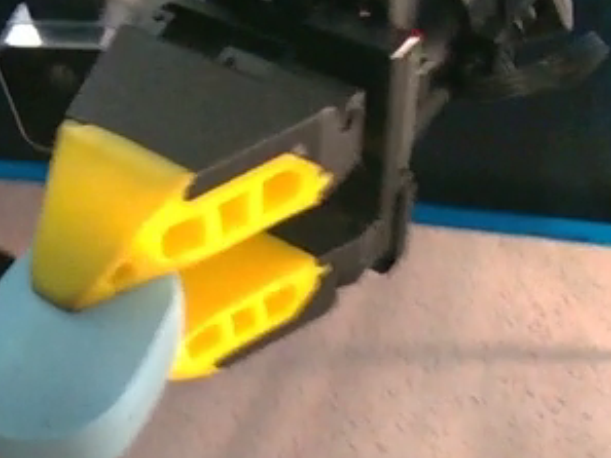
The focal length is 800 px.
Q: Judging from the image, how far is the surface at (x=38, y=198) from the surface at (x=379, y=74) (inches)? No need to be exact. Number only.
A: 23
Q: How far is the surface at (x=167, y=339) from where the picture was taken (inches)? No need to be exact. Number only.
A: 7
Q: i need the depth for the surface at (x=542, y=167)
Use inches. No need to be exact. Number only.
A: 27
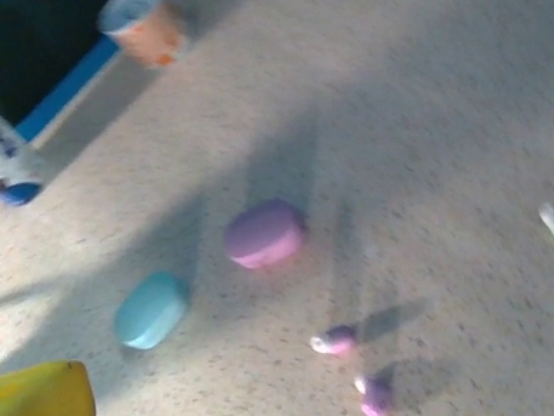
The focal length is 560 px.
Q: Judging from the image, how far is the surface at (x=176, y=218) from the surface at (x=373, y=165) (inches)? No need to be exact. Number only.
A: 7
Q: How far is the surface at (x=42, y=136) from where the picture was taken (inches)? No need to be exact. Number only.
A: 27
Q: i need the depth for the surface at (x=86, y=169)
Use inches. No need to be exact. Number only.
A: 23
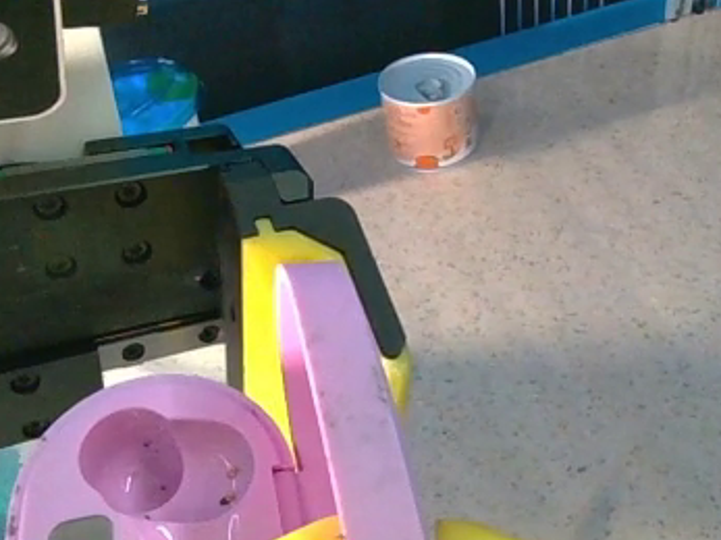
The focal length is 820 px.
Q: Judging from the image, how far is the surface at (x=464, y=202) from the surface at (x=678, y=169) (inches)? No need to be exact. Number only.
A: 6
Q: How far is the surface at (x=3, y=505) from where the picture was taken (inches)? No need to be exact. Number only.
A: 18
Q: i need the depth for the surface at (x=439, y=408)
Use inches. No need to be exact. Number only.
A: 19
